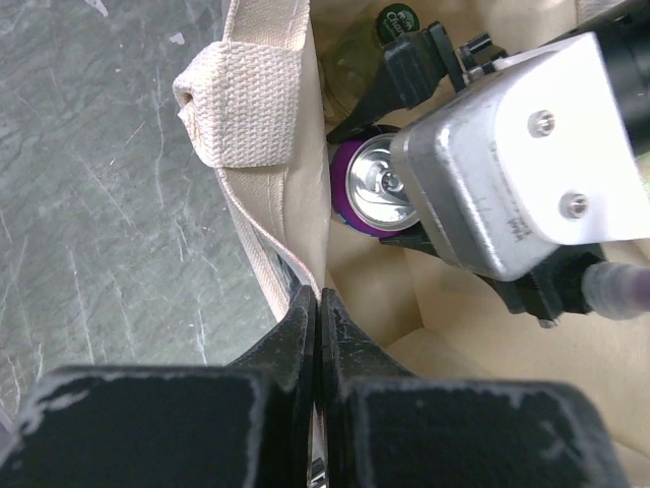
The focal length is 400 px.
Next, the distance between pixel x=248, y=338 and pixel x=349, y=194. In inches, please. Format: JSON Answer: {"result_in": 9.3}
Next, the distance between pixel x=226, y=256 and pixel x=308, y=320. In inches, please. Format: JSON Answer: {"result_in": 11.7}
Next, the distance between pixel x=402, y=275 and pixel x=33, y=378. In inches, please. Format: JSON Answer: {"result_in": 14.6}
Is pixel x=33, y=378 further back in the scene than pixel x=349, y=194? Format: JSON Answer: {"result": true}
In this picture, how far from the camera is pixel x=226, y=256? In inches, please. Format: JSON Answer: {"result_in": 15.5}
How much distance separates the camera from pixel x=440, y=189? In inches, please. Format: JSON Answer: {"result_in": 3.5}
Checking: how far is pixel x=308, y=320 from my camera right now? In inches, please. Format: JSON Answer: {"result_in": 4.3}
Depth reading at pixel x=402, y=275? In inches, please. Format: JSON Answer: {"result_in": 16.2}
